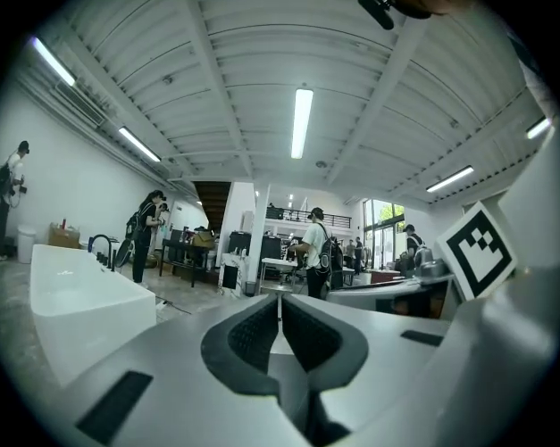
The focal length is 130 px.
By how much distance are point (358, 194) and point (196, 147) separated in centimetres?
552.3

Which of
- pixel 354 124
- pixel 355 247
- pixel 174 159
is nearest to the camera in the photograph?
pixel 354 124

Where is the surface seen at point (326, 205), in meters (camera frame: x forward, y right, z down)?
(7.667, 2.732, -1.061)

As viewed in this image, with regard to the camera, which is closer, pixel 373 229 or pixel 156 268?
pixel 156 268

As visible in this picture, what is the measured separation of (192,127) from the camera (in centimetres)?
257.8

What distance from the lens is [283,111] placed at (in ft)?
7.26

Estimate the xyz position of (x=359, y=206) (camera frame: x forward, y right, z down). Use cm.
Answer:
(772.8, 498.4, -108.6)

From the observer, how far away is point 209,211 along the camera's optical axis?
6329mm

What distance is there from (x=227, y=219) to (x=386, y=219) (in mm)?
8838

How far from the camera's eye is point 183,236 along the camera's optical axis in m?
4.16

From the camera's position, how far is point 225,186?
5175 millimetres

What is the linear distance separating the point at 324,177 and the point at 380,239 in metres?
6.51

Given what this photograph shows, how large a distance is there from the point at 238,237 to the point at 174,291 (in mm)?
2436

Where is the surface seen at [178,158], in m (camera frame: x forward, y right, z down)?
(3.545, -3.312, -2.151)

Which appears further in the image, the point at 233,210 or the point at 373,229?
the point at 373,229

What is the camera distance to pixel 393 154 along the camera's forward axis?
2.61 m

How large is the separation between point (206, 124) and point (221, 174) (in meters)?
2.01

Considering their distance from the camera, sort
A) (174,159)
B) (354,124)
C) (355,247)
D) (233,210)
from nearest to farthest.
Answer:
(354,124)
(174,159)
(233,210)
(355,247)

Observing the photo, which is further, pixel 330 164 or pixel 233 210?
pixel 233 210

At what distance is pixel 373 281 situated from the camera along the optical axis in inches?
148.43

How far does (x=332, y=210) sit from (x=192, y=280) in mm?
7548

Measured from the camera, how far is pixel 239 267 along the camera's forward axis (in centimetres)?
326.3

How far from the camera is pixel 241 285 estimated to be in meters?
3.27
